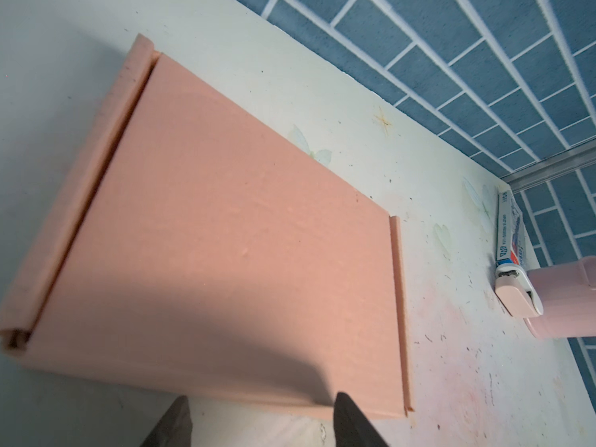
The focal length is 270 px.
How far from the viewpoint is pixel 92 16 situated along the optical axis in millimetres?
135

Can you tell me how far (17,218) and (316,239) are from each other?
0.118 meters

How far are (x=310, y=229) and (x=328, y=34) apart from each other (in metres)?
0.258

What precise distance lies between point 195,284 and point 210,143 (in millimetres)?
54

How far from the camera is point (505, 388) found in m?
0.302

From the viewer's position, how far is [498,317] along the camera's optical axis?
353mm

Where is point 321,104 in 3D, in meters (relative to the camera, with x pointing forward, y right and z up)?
(0.252, 0.018, 0.096)

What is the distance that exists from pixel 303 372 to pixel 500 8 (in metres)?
0.388

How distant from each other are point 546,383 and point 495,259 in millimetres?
161

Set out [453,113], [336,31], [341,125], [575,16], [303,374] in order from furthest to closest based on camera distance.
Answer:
[453,113], [575,16], [336,31], [341,125], [303,374]

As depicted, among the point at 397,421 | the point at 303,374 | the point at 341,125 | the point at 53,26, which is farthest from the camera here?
the point at 341,125

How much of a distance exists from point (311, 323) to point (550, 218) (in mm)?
740

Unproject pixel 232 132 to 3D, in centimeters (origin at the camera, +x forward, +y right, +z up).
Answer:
(11.5, -2.9, 3.6)

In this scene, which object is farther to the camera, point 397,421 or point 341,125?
point 341,125

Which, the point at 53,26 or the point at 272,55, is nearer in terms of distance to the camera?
the point at 53,26

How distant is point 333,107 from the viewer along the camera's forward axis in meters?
0.264

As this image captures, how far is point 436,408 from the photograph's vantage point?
0.693 feet

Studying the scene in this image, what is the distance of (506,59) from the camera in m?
0.381

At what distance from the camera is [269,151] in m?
0.126

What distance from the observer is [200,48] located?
17.8 centimetres

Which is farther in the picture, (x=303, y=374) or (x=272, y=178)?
(x=272, y=178)

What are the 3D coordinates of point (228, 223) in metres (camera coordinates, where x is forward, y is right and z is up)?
(0.097, -0.026, 0.000)

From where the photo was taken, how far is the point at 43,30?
0.382 ft
